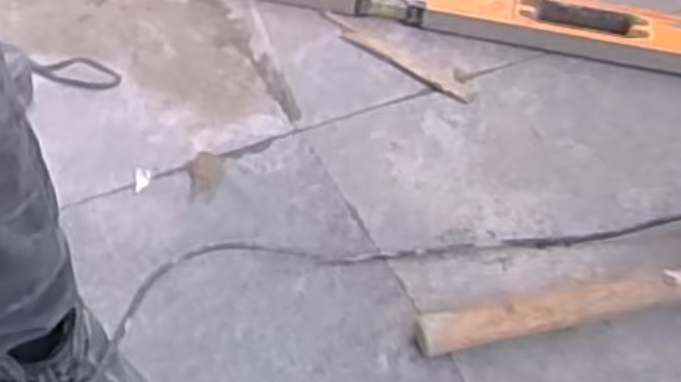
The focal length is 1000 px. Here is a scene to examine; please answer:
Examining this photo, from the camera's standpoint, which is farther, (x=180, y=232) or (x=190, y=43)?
(x=190, y=43)

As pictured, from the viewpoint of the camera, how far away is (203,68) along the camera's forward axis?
3.397ft

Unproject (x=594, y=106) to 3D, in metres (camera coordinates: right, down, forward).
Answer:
(0.257, -0.085, 1.024)

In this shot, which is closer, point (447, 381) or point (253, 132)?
point (447, 381)

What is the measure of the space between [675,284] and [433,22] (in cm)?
40.9

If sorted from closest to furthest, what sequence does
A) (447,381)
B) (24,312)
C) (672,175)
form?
(24,312), (447,381), (672,175)

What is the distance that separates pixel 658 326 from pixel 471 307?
17.2 cm

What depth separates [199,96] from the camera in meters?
1.01

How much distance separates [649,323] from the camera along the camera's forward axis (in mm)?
872

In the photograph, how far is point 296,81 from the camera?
41.03 inches

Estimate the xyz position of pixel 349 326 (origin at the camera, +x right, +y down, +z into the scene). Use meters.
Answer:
(0.007, 0.115, 0.844)

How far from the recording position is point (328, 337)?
0.84 metres

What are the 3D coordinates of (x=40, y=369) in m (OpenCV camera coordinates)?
(-0.192, 0.114, 0.633)

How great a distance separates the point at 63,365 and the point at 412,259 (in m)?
0.36

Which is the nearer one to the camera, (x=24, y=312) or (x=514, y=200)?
(x=24, y=312)

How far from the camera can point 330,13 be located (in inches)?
43.44

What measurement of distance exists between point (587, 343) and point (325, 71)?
15.61 inches

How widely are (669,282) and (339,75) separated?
403 mm

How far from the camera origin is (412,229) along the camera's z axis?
91.8 cm

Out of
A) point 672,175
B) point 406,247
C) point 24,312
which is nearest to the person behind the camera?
point 24,312

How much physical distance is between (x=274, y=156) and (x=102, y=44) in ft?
0.78

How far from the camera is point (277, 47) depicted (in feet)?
3.50

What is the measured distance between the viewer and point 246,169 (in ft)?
3.13
